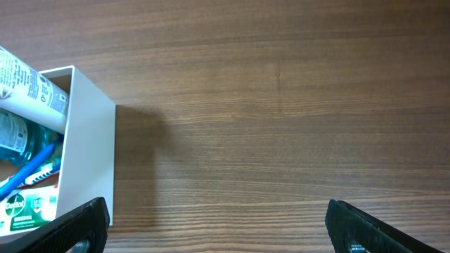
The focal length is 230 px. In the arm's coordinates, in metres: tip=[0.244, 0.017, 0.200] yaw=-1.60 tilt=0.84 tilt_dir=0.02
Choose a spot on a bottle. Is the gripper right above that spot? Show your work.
Bottle: at (25, 136)
Where the gripper would land: (233, 219)
Offset right in the image ≈ -0.282 m
Offset up in the image ≈ 0.102 m
Image right, in the arm's axes = (cos(yaw), sin(yaw)) = (cos(-1.60), sin(-1.60)) = (-0.029, -1.000)
Image up, in the arm's axes = (-sin(yaw), cos(yaw)) = (1.000, -0.029)
Move = offset right × image right + offset up × image up = -0.282 × (-0.029, -1.000) + 0.102 × (1.000, -0.029) = (0.110, 0.279) m
New position = tip + move = (0.244, 0.017) + (0.110, 0.279) = (0.354, 0.296) m
Distance to move = √(0.110² + 0.279²) = 0.300 m
Lined up (within 0.02 m)? 0.300 ≥ 0.02, so no
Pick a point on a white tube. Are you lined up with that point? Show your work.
White tube: at (33, 98)
Where the gripper would land: (233, 219)
Offset right in the image ≈ -0.212 m
Offset up in the image ≈ 0.117 m
Image right, in the arm's axes = (cos(yaw), sin(yaw)) = (cos(-1.60), sin(-1.60)) = (-0.029, -1.000)
Image up, in the arm's axes = (-sin(yaw), cos(yaw)) = (1.000, -0.029)
Move = offset right × image right + offset up × image up = -0.212 × (-0.029, -1.000) + 0.117 × (1.000, -0.029) = (0.123, 0.209) m
New position = tip + move = (0.244, 0.017) + (0.123, 0.209) = (0.367, 0.226) m
Distance to move = √(0.123² + 0.209²) = 0.243 m
Lined up (within 0.02 m)? 0.243 ≥ 0.02, so no
